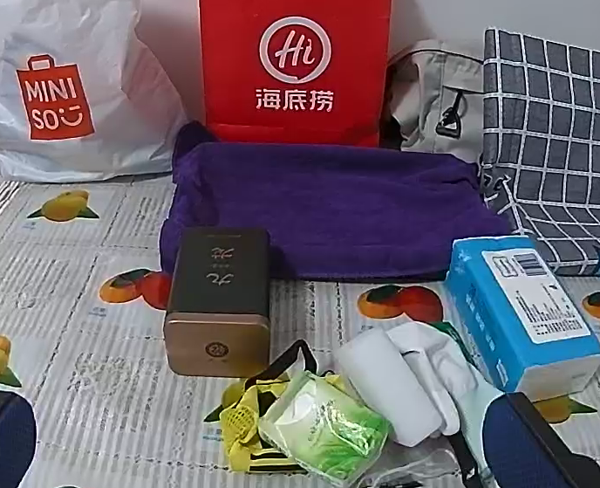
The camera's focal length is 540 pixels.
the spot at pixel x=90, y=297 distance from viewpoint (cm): 48.4
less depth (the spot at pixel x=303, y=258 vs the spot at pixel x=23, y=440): spot at pixel x=23, y=440
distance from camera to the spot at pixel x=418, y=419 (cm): 33.4
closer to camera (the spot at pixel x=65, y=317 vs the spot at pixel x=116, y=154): spot at pixel x=65, y=317
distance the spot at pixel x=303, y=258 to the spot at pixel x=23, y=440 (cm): 41.9
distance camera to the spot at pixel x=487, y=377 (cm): 43.8
